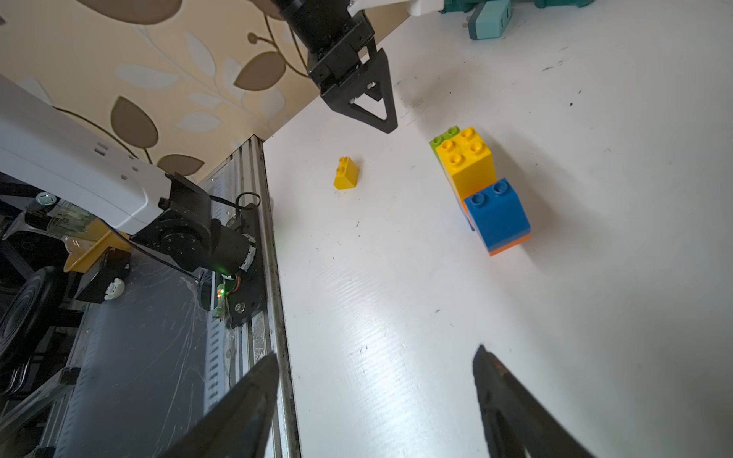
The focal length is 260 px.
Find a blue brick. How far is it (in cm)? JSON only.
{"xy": [494, 208], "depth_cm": 18.0}
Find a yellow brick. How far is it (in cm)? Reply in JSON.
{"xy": [347, 172], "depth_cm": 35.7}
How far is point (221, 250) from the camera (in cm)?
36.1
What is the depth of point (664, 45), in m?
0.25
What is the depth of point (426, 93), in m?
0.37
